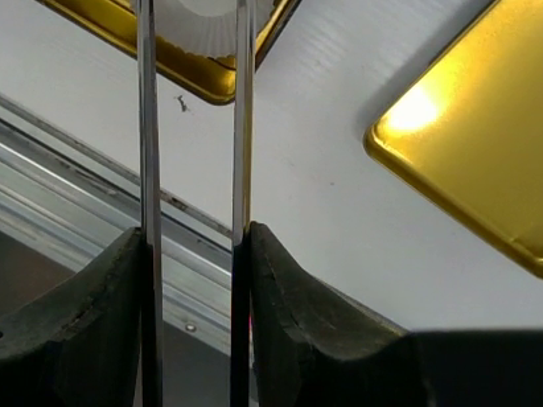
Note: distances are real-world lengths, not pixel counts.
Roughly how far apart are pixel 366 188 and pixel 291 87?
8.9cm

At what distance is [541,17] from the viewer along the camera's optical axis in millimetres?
283

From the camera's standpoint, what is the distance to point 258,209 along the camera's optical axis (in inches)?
15.33

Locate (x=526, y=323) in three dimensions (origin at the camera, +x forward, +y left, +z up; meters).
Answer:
(0.418, -0.190, -0.089)

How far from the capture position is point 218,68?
0.957ft

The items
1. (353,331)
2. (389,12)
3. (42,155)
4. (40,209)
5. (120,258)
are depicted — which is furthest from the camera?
(40,209)

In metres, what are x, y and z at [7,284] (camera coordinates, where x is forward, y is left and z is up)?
(0.484, 0.254, -0.079)

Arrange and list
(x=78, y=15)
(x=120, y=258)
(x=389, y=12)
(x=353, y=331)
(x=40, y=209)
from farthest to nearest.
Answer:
(x=40, y=209), (x=389, y=12), (x=78, y=15), (x=120, y=258), (x=353, y=331)

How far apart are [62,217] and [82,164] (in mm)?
62

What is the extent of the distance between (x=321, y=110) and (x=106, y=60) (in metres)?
0.14

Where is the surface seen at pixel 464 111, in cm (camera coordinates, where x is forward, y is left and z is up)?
(32.1, -11.4, 5.5)

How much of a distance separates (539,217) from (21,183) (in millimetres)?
381

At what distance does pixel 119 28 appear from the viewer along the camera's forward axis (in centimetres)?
27.9

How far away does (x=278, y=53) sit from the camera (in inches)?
12.39

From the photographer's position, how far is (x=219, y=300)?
1.483ft

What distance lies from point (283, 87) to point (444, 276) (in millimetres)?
188

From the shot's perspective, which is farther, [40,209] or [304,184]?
[40,209]

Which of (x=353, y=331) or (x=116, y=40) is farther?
(x=116, y=40)

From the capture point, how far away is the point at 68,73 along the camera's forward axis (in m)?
0.34

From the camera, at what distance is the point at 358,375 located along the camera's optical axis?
43mm

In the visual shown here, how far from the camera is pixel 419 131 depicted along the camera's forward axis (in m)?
0.33

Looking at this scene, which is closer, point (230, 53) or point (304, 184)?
point (230, 53)
